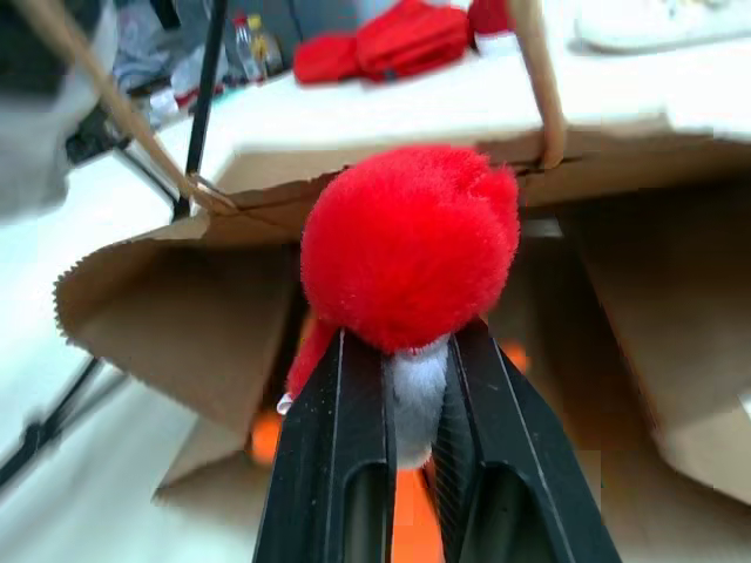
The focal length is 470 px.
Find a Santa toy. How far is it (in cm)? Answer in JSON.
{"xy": [411, 237], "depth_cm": 7.1}
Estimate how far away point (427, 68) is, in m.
0.645
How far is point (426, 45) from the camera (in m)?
0.617
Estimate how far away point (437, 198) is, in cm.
7.2
